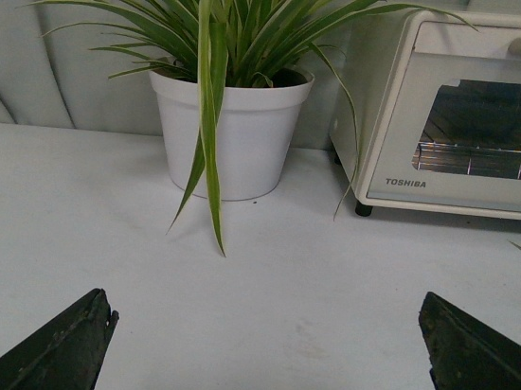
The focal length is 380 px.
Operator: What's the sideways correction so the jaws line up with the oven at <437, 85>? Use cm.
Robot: 17.2 centimetres to the right.
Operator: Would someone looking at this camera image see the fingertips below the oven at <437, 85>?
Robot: Yes.
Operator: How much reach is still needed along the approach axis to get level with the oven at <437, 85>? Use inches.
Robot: Around 10.3 inches.
